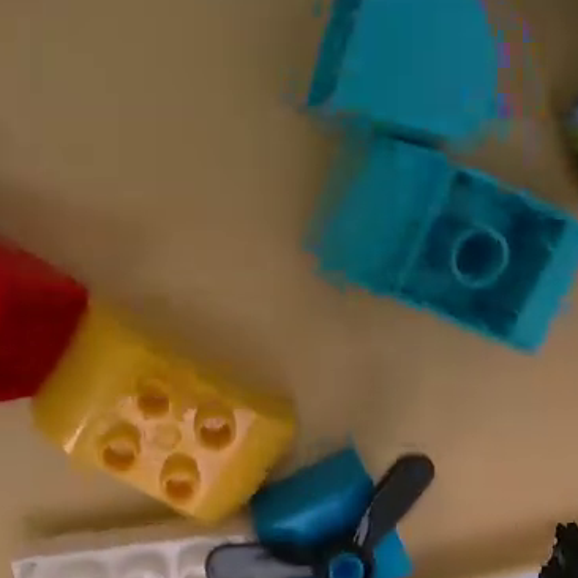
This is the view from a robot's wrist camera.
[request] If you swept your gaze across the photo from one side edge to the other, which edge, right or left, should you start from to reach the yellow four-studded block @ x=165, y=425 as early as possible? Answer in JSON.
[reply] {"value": "left"}
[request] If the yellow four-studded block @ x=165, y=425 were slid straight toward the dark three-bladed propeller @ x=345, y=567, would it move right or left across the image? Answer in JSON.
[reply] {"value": "right"}
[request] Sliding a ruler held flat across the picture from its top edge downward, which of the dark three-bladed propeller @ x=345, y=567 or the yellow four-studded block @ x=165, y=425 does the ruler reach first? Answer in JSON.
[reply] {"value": "the yellow four-studded block"}
